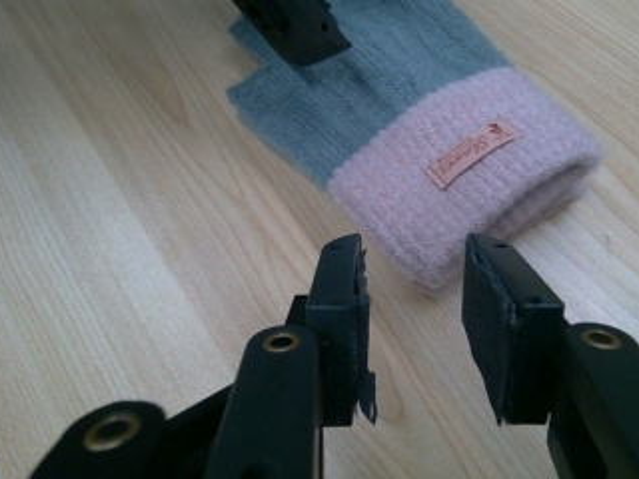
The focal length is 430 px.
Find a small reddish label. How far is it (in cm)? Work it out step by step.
Pixel: (496, 134)
Endpoints: (433, 179), (510, 125)
Size in the image = √((510 − 433)² + (179 − 125)²) = 94 px
Real size ≈ 3.1 cm
Depth = focal length × real size / size in the image = 430 × 3.1 / 94 = 14.2 cm
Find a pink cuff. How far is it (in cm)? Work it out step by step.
Pixel: (420, 216)
Endpoints: (370, 234), (560, 108)
Size in the image = √((560 − 370)² + (234 − 108)²) = 228 px
Real size ≈ 7.6 cm
Depth = focal length × real size / size in the image = 430 × 7.6 / 228 = 14.3 cm
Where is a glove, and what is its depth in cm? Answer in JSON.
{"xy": [444, 150], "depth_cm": 13.8}
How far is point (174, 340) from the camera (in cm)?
15.8
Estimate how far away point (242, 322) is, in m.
0.16
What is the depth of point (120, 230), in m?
0.17
